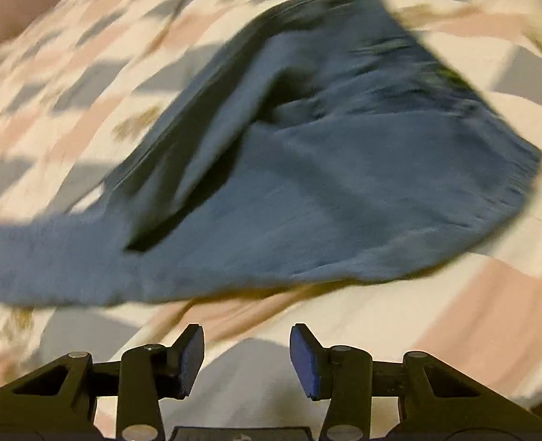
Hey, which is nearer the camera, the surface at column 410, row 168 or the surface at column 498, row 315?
The surface at column 498, row 315
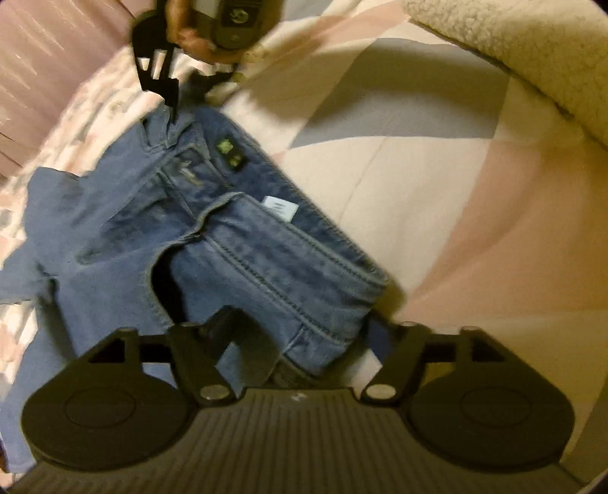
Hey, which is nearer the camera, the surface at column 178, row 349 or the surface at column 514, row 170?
The surface at column 178, row 349
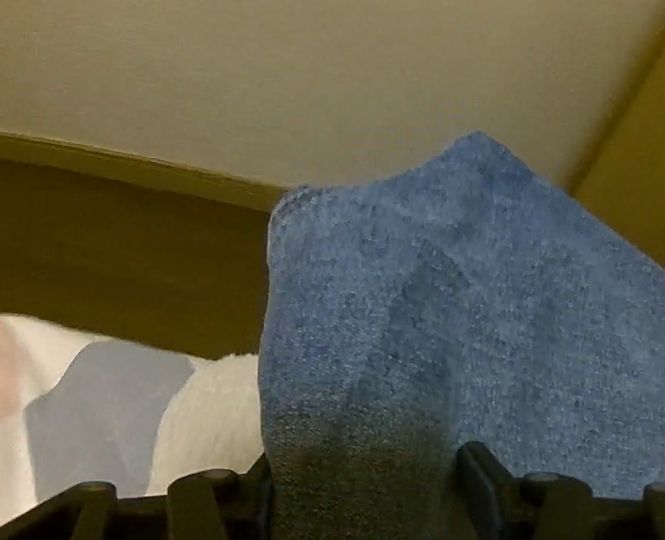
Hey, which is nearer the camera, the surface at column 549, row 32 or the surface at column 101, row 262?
The surface at column 549, row 32
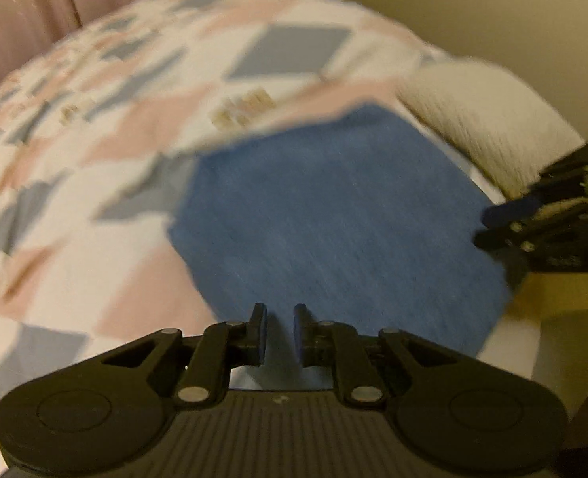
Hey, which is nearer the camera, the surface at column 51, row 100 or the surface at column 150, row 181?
The surface at column 150, row 181
